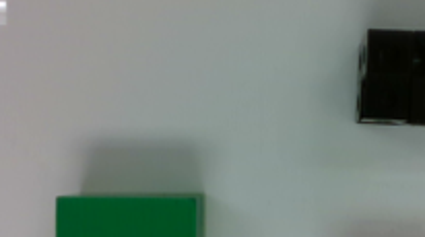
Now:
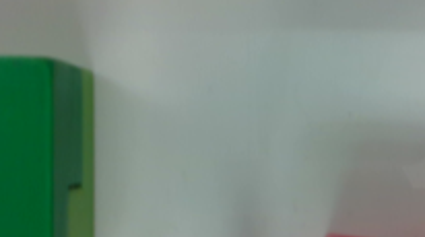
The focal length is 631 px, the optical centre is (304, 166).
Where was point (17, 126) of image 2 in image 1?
[178, 234]
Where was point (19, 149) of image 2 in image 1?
out of view
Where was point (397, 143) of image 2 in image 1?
[374, 233]
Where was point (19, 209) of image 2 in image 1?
out of view
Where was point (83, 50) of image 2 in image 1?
[199, 182]
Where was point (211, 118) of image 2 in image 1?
[270, 219]
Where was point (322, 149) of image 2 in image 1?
[332, 236]
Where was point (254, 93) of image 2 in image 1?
[294, 205]
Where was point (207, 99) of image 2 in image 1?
[268, 209]
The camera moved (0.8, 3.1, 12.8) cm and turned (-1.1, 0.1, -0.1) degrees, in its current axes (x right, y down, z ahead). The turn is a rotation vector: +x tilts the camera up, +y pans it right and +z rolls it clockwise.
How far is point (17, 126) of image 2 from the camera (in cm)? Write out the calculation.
In image 1: (178, 234)
Lens distortion: small
Without the rotation = (178, 234) rotated by (1.1, -0.1, 0.1) degrees = (177, 222)
Parallax in x = 177 - 17 = 160 px
Pixels from centre = 177 - 304 = -127 px
Depth = (focal length × move right - pixels from centre × move ahead) / parallax = (631 × 0.8 - (-127) × 12.8) / 160 = (504.8 - (-1625.6)) / 160 = 2130.4 / 160 = 13.3 cm
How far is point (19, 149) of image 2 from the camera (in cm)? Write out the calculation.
In image 1: out of view, so can't triangulate
Estimated depth ≈ 13.5 cm
